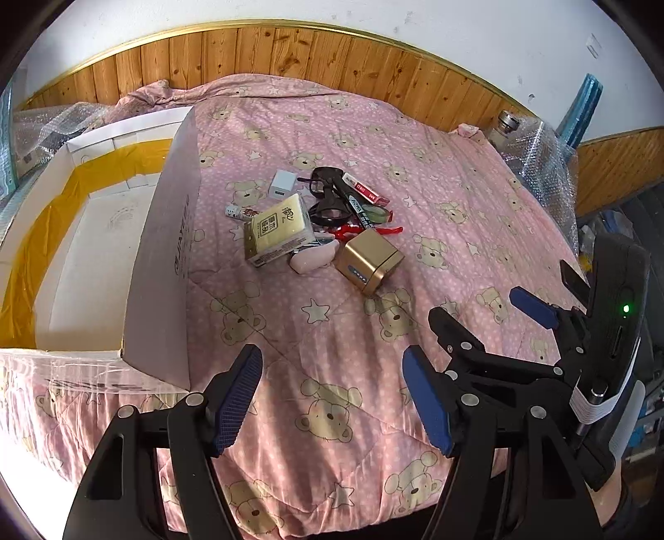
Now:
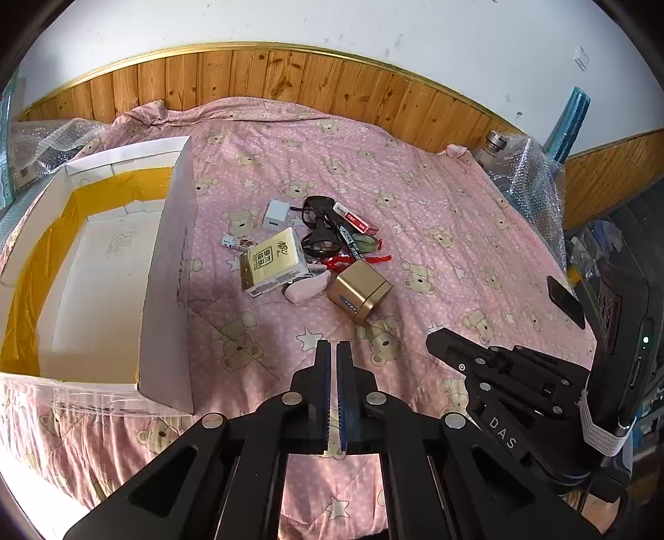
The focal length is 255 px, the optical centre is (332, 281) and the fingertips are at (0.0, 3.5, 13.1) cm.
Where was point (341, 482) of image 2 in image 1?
[346, 466]
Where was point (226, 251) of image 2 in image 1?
[230, 221]
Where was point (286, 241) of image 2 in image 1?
[292, 207]
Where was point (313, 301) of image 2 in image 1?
[320, 271]
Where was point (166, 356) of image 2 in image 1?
[159, 324]
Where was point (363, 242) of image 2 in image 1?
[373, 213]
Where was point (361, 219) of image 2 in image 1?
[371, 189]
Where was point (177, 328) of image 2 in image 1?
[175, 299]
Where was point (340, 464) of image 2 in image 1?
[345, 447]
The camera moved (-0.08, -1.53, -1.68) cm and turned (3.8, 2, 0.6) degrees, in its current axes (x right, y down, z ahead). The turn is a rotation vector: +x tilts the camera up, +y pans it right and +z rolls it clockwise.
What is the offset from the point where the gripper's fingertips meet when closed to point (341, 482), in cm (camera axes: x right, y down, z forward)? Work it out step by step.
Match in image 1: (346, 466)
Lens distortion: too large to triangulate
Depth ≈ 18.8 cm
Right of the camera ≈ 0.9 cm
Down from the camera ≈ 19.1 cm
From the fingertips = (right, down, depth) − fingertips = (0.9, 19.1, 18.8) − (0.0, 3.5, 13.1) = (0.9, 15.6, 5.7) cm
Between the fingers? no
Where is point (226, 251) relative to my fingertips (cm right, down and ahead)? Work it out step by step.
Match in image 1: (230, 221)
Lens distortion: too large to triangulate
Depth ≈ 31.2 cm
Right of the camera ≈ -13.7 cm
Down from the camera ≈ -3.9 cm
From the fingertips = (right, down, depth) − fingertips = (-13.7, -3.9, 31.2) − (0.0, 3.5, 13.1) = (-13.7, -7.4, 18.1) cm
Between the fingers? no
